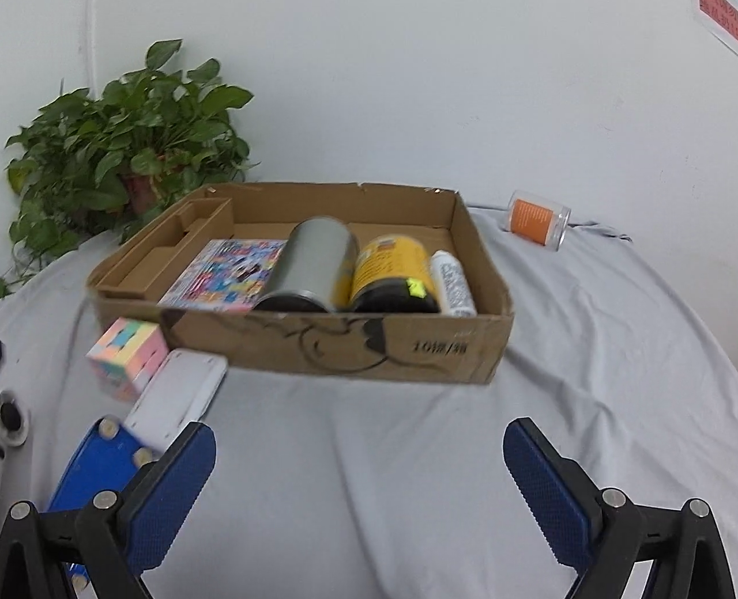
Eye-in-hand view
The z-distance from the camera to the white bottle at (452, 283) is 36.6 cm.
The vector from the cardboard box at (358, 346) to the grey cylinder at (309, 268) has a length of 9.4 cm.
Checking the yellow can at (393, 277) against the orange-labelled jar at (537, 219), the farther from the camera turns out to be the orange-labelled jar.
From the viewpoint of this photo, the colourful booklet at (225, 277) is 40.9 cm away.
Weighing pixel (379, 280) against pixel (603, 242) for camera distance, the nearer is pixel (379, 280).
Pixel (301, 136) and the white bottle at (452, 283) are 50.4 cm apart.
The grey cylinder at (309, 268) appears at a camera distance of 34.9 cm.
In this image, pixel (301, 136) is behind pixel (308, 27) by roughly 13.9 cm.
